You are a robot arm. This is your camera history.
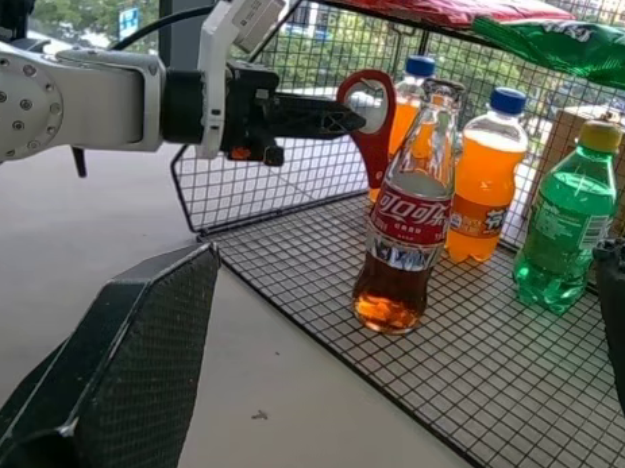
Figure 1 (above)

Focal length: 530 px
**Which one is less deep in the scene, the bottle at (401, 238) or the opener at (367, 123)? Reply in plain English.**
The closer one is the bottle.

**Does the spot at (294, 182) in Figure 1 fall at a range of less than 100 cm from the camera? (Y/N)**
Y

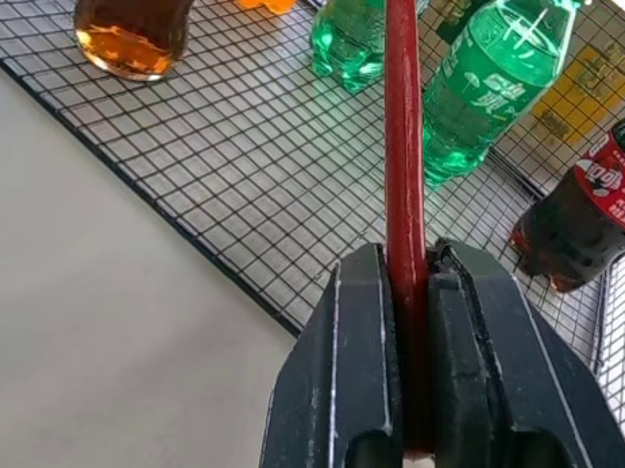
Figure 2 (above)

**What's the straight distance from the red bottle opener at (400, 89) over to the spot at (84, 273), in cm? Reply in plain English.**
Roughly 15.5 cm in a straight line.

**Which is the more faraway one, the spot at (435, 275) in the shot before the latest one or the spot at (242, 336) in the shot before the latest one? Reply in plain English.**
I think the spot at (435, 275) in the shot before the latest one.

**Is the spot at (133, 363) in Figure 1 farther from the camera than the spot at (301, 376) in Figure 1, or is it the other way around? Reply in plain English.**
The more distant is the spot at (301, 376) in Figure 1.

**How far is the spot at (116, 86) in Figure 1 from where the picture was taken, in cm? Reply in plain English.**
Roughly 31.0 cm from the viewpoint.

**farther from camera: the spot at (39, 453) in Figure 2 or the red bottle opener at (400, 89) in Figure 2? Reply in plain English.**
The spot at (39, 453) in Figure 2 is farther.

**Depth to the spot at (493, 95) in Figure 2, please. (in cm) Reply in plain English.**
28.0 cm from the camera.

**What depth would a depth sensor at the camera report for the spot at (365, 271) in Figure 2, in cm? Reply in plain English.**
Looks like 8.1 cm.

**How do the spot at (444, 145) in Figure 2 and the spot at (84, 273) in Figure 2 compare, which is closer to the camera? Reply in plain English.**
The spot at (84, 273) in Figure 2, it seems.

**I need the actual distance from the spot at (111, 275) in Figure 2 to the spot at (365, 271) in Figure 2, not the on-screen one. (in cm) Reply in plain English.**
My estimate is 15.3 cm.

